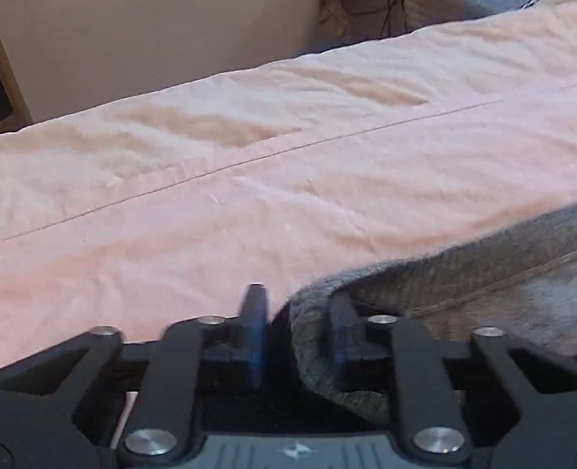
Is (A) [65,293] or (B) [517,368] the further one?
(A) [65,293]

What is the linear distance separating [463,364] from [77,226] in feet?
0.771

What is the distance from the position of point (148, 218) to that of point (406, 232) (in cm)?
13.7

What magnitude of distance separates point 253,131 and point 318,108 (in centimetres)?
4.9

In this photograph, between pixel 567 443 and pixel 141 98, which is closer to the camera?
pixel 567 443

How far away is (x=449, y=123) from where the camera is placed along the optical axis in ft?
0.941

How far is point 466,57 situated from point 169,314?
0.300 m

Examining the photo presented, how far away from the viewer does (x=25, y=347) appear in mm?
202

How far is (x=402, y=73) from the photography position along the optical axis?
348 millimetres

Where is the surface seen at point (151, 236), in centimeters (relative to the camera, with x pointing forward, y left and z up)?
(25.1, 7.1, -0.2)

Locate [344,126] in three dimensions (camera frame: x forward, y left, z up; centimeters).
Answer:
(29.9, -3.5, 6.7)

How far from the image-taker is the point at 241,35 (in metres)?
1.122

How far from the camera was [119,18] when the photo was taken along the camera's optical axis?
1.011m

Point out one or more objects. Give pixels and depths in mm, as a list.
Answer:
- small garment (532,267): 180 mm

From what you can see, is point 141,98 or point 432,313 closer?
point 432,313

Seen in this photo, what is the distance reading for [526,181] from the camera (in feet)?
0.770

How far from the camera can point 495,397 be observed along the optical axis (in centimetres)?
7.5

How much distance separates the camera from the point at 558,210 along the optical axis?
0.679ft
